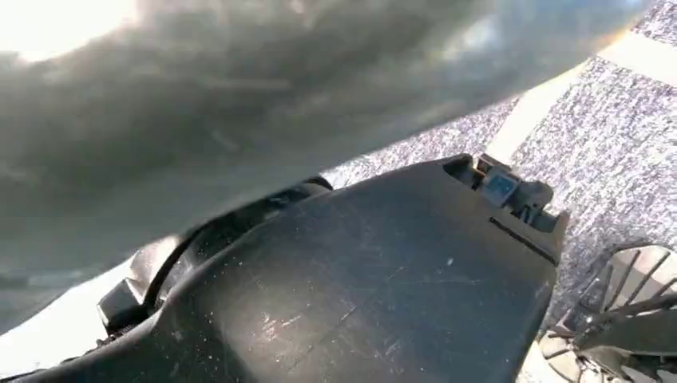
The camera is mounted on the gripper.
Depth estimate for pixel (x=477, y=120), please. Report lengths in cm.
63.4cm
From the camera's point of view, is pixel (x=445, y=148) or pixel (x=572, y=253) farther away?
pixel (x=445, y=148)
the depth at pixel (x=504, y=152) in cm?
61.6cm
